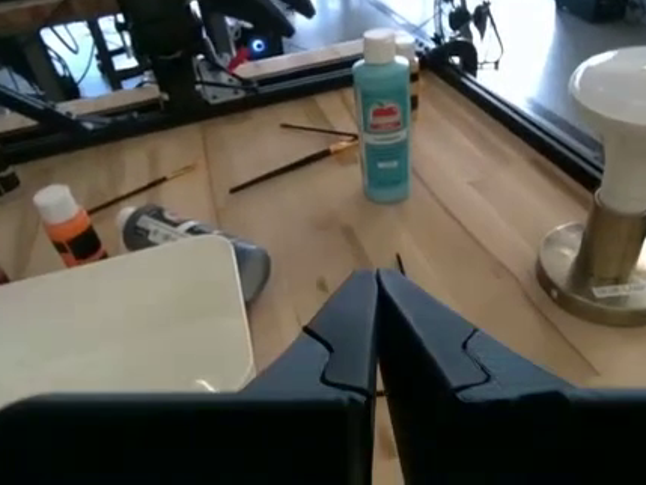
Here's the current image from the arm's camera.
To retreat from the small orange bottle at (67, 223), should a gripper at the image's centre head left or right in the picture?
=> Right
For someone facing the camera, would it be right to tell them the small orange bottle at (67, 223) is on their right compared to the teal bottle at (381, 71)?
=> Yes
